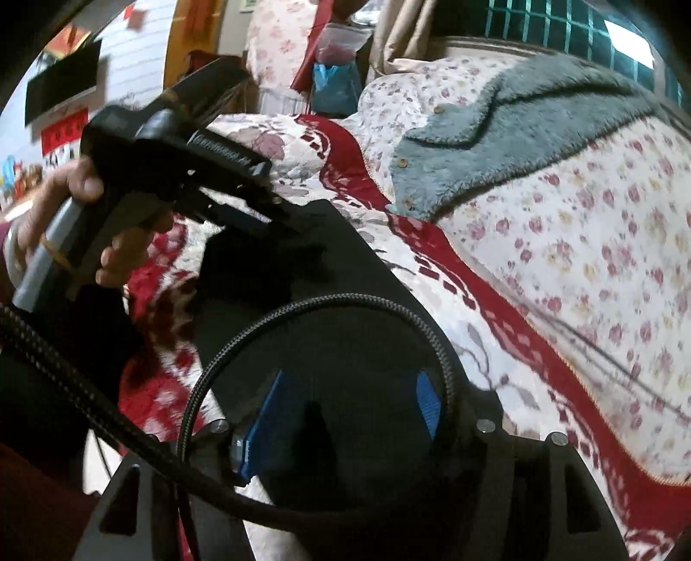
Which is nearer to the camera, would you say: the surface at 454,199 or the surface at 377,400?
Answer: surface at 377,400
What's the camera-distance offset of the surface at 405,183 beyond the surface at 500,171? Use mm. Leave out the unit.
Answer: 152
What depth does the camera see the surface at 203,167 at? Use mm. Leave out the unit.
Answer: 118
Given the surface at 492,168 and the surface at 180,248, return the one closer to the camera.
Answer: surface at 180,248
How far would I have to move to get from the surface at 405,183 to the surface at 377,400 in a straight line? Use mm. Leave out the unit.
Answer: 507
